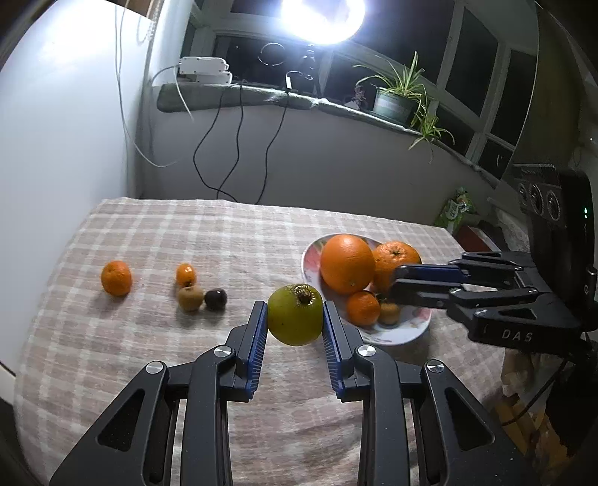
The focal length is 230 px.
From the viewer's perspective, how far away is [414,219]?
0.918 metres

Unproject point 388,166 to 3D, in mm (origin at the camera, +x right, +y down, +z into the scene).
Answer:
(325, -285, 713)

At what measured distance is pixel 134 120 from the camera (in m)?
0.413

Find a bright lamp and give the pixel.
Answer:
(318,17)

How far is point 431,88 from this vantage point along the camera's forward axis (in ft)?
3.774

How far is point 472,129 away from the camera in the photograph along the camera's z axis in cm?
141.3

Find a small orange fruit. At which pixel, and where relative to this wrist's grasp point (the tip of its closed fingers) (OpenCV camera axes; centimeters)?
[186,274], offset (-11.8, -0.6, 10.0)

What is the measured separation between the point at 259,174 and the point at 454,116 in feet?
5.922

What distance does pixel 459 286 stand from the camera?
12.2 centimetres

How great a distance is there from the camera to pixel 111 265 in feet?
0.626

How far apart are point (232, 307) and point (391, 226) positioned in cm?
37.4

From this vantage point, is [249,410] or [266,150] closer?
[249,410]

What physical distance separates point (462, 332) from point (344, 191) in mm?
588

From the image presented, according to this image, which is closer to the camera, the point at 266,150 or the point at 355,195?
the point at 266,150

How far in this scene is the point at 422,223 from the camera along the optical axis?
94.8cm

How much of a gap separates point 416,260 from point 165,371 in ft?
0.910

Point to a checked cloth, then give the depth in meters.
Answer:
(157, 336), 0.183 meters

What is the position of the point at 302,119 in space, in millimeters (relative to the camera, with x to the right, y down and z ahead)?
(21, -353, 559)

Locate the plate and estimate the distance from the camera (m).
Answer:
(407, 333), 0.219 m

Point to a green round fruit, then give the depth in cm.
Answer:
(295, 314), 10.8 cm

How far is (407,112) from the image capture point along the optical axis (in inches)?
24.67

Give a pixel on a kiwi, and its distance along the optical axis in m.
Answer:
(190, 298), 0.211 m

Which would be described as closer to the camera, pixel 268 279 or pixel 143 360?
pixel 143 360
